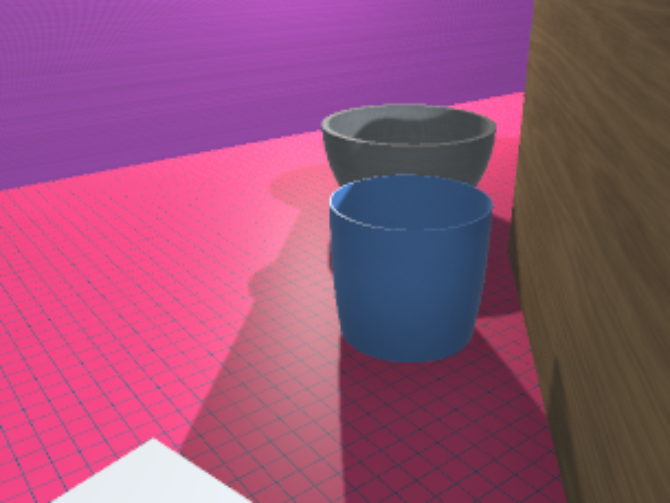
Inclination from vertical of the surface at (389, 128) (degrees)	11
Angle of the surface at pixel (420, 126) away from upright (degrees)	10
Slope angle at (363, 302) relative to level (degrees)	86
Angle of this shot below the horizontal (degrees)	24
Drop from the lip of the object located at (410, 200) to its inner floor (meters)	0.065
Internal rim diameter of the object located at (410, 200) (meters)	0.077
